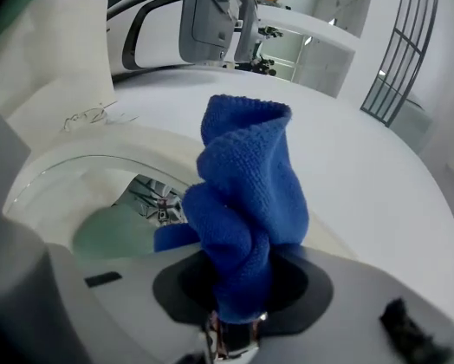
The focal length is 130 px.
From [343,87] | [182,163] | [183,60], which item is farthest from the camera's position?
[343,87]

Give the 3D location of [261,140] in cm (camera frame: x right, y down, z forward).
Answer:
(1.9, -2.3, 7.0)

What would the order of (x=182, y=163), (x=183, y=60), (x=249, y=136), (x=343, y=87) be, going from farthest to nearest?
(x=343, y=87) > (x=183, y=60) > (x=182, y=163) > (x=249, y=136)

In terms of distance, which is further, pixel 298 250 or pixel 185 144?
pixel 185 144

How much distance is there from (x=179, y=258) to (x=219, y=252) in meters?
0.026

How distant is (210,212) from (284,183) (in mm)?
51

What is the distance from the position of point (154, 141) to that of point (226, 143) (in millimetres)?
139

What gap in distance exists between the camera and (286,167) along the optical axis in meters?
0.083

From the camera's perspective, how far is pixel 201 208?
0.078 m

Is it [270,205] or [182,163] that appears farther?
[182,163]

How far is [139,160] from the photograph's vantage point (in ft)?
0.580

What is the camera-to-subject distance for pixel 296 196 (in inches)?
3.24

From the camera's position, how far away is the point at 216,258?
7.6 cm

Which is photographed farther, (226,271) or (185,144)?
(185,144)

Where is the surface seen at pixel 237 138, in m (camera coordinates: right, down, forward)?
(0.006, -0.025, 0.071)

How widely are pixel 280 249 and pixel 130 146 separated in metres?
0.217

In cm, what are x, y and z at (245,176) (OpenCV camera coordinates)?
(1.0, -0.3, 7.2)

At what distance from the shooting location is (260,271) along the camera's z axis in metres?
0.073

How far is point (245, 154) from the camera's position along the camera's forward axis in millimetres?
70

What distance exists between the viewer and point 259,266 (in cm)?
7.3

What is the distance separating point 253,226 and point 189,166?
98mm

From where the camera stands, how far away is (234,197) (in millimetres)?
77

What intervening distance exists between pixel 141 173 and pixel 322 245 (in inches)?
9.80
